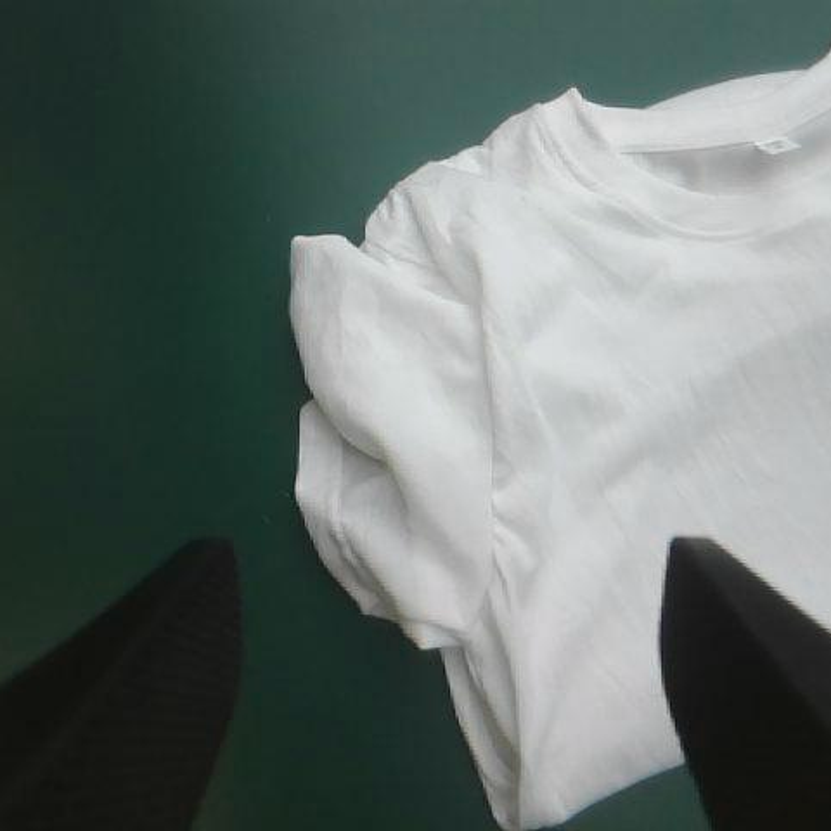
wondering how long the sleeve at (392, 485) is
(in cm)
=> About 18.8 cm.
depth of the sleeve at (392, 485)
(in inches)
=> About 14.0 in.
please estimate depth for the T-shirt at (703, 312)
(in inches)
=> Looks like 15.4 in.
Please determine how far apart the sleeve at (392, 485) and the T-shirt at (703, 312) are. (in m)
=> My estimate is 0.163 m.
